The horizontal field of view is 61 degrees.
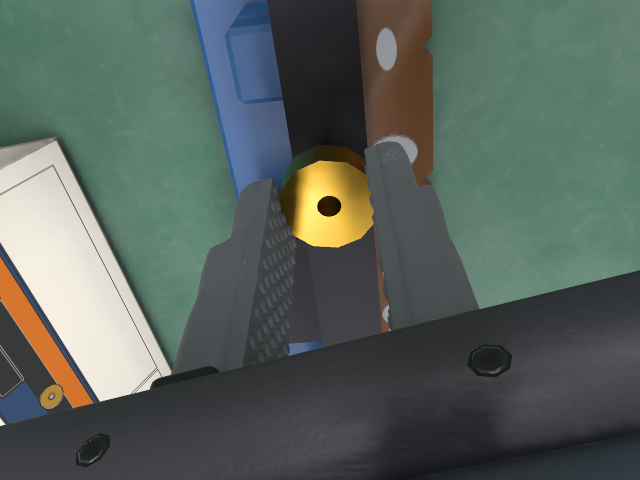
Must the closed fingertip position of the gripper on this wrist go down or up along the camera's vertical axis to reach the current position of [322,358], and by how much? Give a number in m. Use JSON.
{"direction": "down", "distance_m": 0.029}

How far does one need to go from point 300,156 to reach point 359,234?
28 millimetres

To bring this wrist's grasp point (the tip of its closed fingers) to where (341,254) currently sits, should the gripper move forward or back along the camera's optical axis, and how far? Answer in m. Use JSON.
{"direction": "forward", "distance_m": 0.037}

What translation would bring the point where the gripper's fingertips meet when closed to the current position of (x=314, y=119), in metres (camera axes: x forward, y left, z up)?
(0.010, 0.004, 0.023)

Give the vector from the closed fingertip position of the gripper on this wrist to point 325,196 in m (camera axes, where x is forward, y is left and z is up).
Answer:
(0.005, 0.001, -0.001)

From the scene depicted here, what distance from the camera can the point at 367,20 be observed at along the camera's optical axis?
15.9 cm

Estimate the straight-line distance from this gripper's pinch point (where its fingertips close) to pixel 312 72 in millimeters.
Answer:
35

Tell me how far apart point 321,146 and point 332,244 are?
28 millimetres

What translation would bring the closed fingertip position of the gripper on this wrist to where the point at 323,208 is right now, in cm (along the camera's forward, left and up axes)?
(-0.2, 0.1, -0.5)

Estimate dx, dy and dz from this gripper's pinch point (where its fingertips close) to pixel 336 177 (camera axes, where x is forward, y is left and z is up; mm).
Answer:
(-11, -2, 3)

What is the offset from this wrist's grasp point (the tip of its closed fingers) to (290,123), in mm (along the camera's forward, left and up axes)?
(10, 12, 22)

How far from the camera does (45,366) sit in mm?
257

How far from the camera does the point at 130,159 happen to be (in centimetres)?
25.6

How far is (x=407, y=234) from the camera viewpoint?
10.7 centimetres

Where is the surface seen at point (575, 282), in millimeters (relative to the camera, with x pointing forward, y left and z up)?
(294, -139, -23)

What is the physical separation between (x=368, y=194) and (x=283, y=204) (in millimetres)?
23

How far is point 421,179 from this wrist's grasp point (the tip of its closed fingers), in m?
0.046

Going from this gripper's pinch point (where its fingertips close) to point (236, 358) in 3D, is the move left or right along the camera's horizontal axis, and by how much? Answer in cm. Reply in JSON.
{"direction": "left", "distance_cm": 1.7}

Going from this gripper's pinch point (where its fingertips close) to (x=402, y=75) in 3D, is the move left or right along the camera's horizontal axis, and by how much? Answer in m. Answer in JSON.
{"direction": "right", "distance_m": 0.023}

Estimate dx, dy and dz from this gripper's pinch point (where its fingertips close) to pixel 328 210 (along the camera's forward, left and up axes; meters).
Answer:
(-0.002, 0.000, -0.005)
